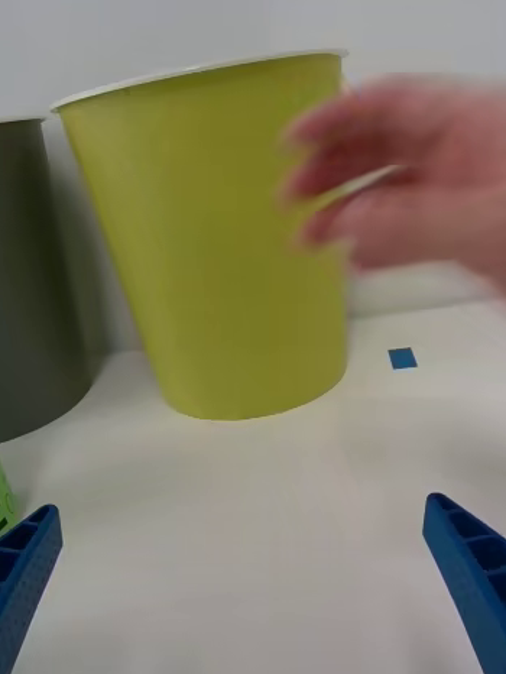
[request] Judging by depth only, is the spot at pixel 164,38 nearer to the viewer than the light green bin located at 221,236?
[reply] no
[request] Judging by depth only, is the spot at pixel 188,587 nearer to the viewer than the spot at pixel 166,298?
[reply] yes
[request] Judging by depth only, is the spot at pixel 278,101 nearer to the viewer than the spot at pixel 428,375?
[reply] yes
